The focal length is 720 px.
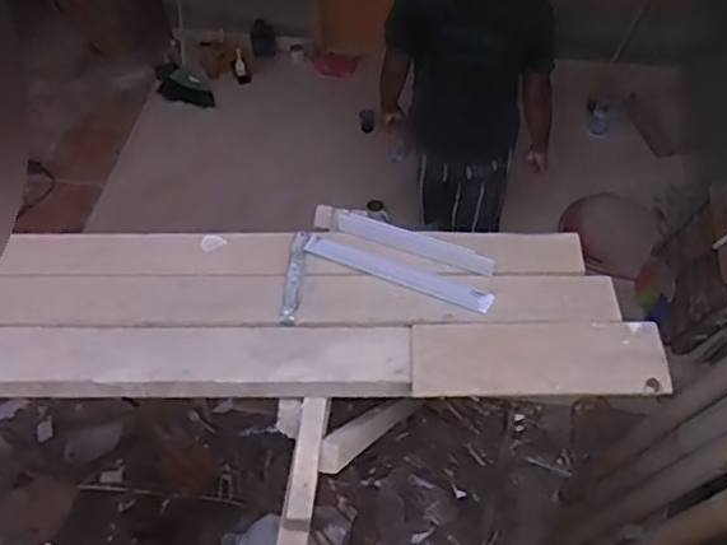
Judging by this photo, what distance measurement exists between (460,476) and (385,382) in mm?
1308

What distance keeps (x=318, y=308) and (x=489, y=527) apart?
1.08m

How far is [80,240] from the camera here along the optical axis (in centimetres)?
145.9

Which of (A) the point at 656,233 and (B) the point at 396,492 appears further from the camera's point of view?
(A) the point at 656,233

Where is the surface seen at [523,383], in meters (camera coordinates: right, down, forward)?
(0.277, 0.192, 1.223)

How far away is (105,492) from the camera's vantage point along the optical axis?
7.645ft

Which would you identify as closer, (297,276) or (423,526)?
(297,276)

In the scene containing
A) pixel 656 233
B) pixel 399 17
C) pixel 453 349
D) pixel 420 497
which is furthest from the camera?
pixel 656 233

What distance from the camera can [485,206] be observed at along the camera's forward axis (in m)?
2.40

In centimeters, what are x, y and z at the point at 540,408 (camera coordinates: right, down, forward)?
(60.9, 46.6, 243.3)

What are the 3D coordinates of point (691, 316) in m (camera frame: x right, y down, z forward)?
(1.137, 0.152, 2.421)

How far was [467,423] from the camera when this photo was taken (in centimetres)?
241.6

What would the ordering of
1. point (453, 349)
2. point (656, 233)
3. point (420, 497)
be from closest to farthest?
point (453, 349) → point (420, 497) → point (656, 233)

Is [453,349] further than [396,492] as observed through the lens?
No

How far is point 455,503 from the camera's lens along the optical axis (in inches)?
87.70

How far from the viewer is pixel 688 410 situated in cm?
174.5

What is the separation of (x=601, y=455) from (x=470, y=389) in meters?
1.23

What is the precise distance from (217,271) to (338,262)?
235 mm

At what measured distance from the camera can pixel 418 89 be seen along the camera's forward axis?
2164mm

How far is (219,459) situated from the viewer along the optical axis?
2358 mm

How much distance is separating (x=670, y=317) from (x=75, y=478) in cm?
206.7

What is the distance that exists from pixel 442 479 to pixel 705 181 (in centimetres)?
139.7

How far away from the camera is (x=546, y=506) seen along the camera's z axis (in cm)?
230.9
